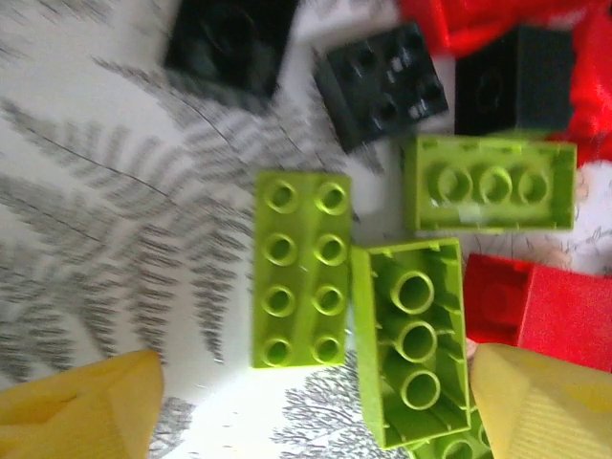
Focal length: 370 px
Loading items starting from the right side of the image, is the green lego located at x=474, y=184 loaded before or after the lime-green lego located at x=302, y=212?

before

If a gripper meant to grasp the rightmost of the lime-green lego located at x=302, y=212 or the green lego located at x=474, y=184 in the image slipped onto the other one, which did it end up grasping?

the lime-green lego

